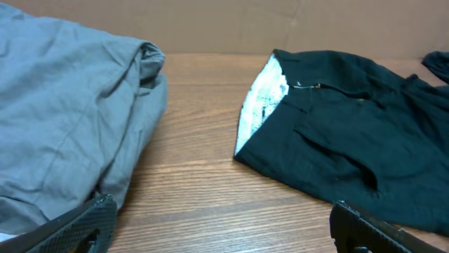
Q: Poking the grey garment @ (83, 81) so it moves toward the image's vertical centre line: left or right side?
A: Left.
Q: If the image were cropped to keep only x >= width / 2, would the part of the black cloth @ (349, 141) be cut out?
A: No.
